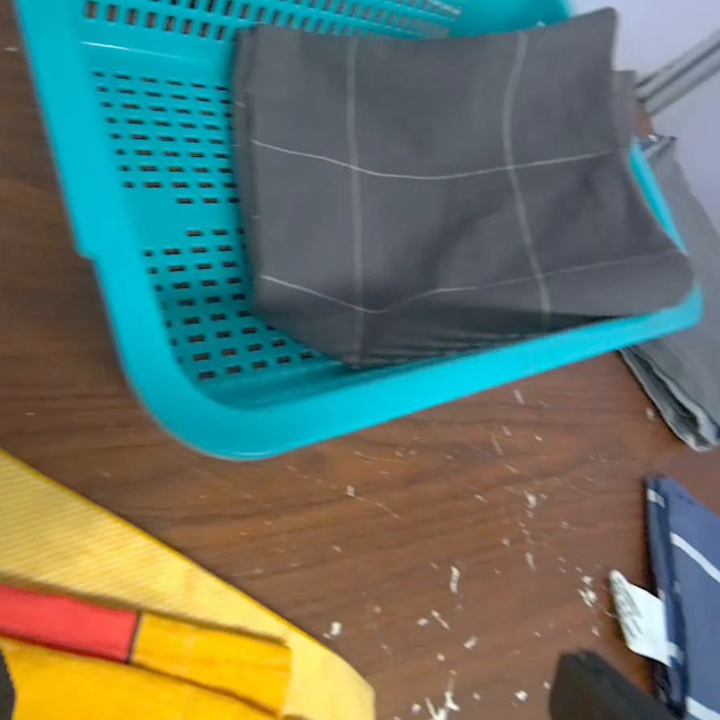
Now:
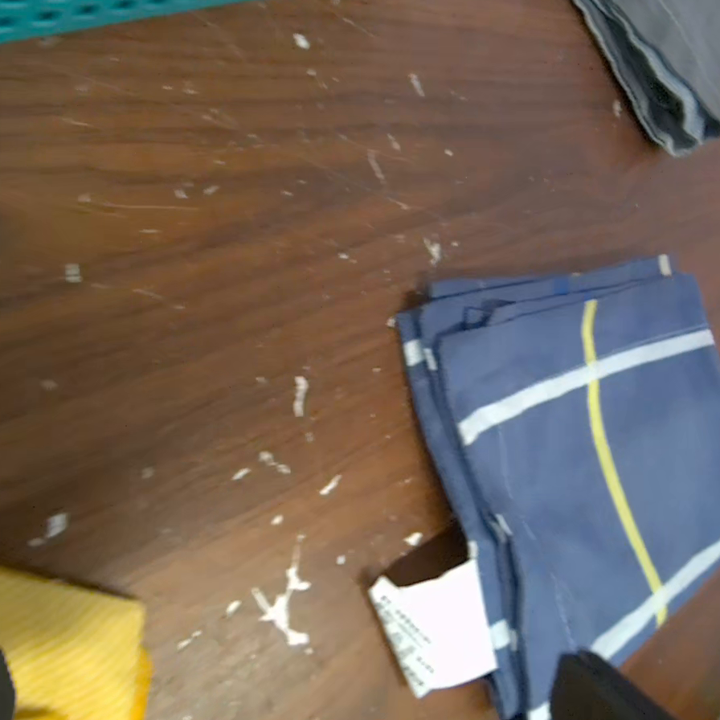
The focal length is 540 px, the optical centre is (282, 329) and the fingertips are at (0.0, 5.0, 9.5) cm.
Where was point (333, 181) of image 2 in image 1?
[473, 451]
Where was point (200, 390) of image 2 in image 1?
[403, 565]
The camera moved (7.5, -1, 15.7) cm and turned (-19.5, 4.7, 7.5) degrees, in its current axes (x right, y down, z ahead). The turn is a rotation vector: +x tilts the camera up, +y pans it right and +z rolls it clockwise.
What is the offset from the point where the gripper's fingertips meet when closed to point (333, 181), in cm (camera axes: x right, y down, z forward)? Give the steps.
Match in image 1: (473, 451)
Lens distortion: small
Without the rotation = (473, 451) rotated by (19.5, -4.7, -7.5) degrees = (424, 242)
Shift in x = 424 - 333 = 91 px
Pixels from centre = 424 - 282 = 142 px
Depth = (focal length * move right - pixels from centre * move ahead) / shift = (540 * 7.5 - 142 * 15.7) / 91 = (4050 - 2229.4) / 91 = 1820.6 / 91 = 20.0 cm
Right of the camera: about 1.9 cm
Down from the camera: about -5.2 cm
From the fingertips = (right, down, depth) - fingertips = (1.9, -5.2, 20.0) - (0.0, 5.0, 9.5) = (1.9, -10.2, 10.5) cm
Would closing now pinch that exact spot? no
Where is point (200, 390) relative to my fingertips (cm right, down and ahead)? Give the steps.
Match in image 1: (403, 565)
Lens distortion: small
Without the rotation = (403, 565) rotated by (19.5, -4.7, -7.5) degrees = (365, 353)
Shift in x = 365 - 200 = 165 px
Pixels from centre = 365 - 282 = 83 px
Depth = (focal length * move right - pixels from centre * move ahead) / shift = (540 * 7.5 - 83 * 15.7) / 165 = (4050 - 1303.1) / 165 = 2746.9 / 165 = 16.6 cm
Right of the camera = (x - centre x) * depth / focal length = (200 - 282) * 16.6 / 540 = -2.5 cm
Down from the camera = (y - centre y) * depth / focal length = (390 - 329) * 16.6 / 540 = 1.9 cm
From the fingertips = (right, down, depth) - fingertips = (-2.5, 1.9, 16.6) - (0.0, 5.0, 9.5) = (-2.5, -3.1, 7.1) cm
Would closing now pinch that exact spot? no
